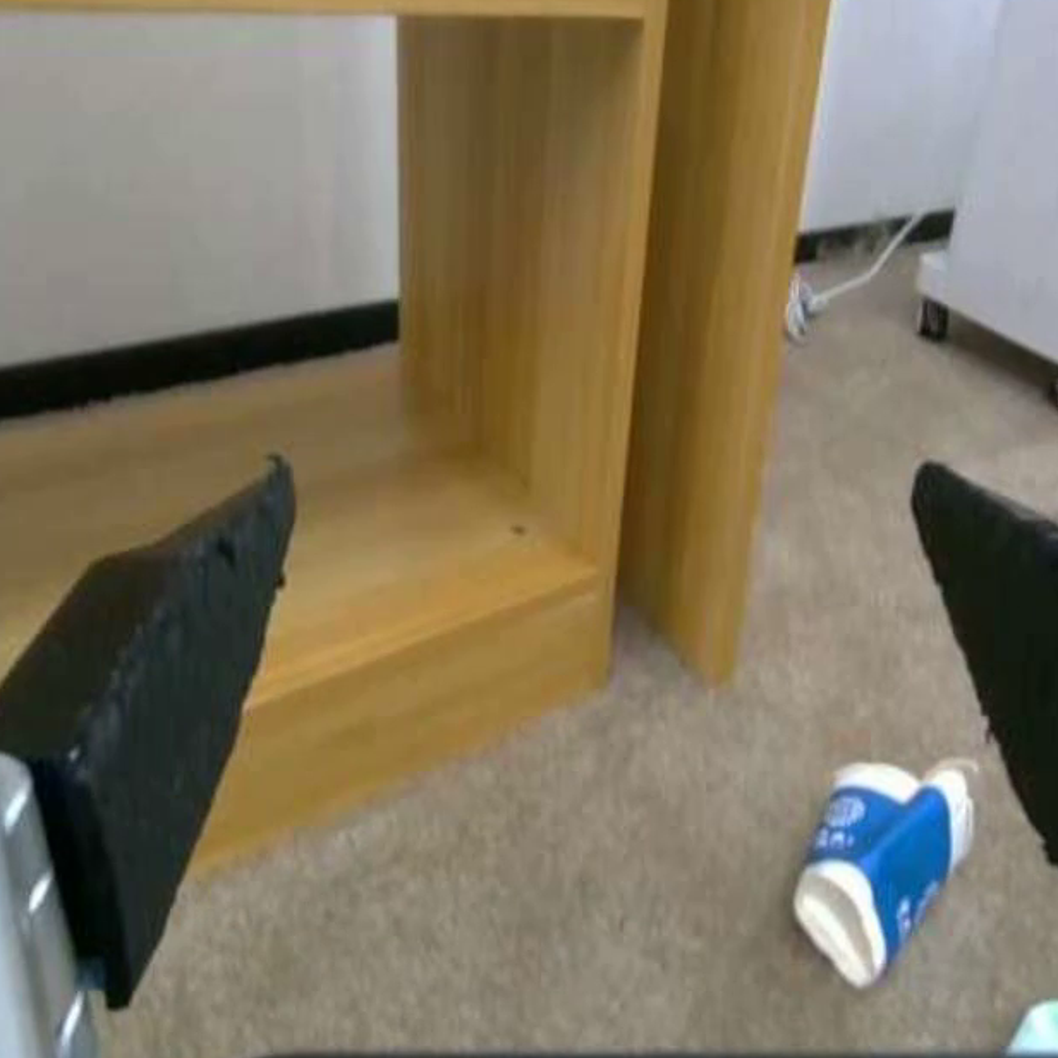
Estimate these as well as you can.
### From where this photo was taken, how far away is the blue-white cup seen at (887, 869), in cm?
51.0 cm.

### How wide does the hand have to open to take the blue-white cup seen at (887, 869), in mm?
87 mm.

